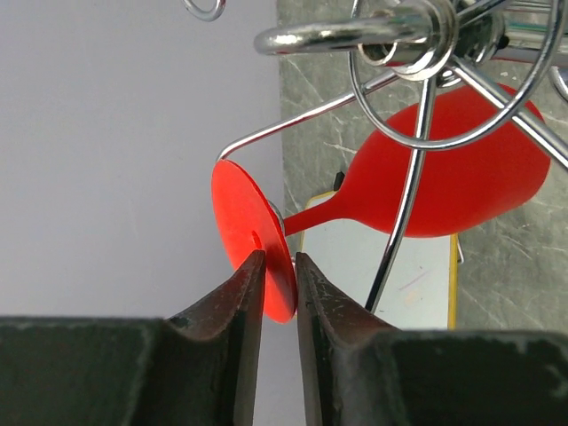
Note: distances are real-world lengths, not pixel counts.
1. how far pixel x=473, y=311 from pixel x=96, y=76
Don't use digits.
sixty centimetres
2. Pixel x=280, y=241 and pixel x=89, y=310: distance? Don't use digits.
fifty-five centimetres
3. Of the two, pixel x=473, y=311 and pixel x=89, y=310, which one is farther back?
pixel x=89, y=310
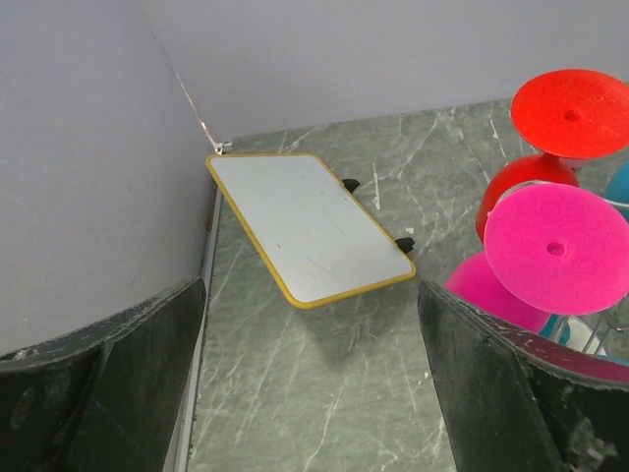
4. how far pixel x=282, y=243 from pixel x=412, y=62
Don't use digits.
forty-one centimetres
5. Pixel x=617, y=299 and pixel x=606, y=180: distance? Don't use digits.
fifty-three centimetres
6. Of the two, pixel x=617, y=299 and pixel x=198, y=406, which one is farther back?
pixel x=198, y=406
